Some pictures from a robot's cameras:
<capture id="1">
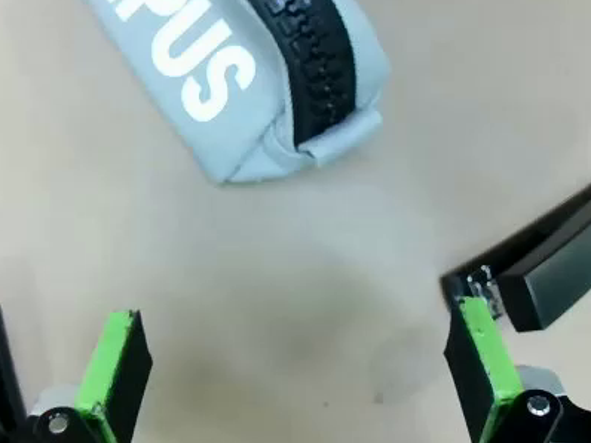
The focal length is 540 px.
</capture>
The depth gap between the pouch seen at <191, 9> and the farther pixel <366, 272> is 0.05 metres.
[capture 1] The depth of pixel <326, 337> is 0.25 metres.
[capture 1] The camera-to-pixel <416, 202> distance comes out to 0.26 metres.
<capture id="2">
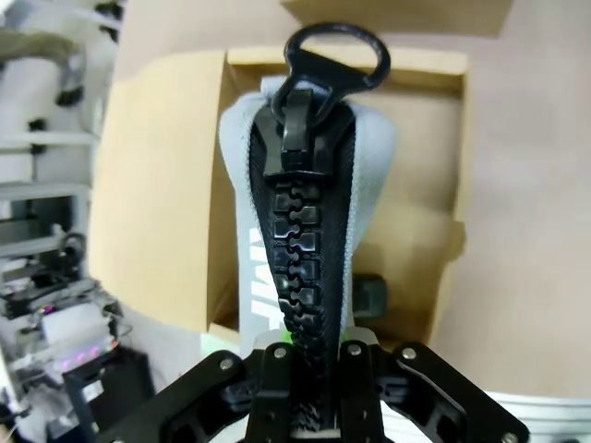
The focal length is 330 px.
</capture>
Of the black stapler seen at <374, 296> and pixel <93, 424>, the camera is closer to the black stapler seen at <374, 296>.
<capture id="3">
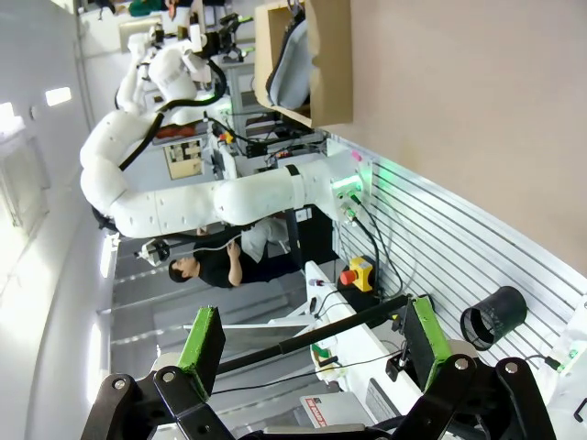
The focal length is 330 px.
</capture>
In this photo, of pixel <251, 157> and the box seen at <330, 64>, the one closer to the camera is the box seen at <330, 64>.
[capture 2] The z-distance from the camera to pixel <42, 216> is 1.70 metres.
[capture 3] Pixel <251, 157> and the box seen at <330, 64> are 1.83 metres apart.
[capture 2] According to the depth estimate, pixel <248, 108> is 0.12 metres from the camera.
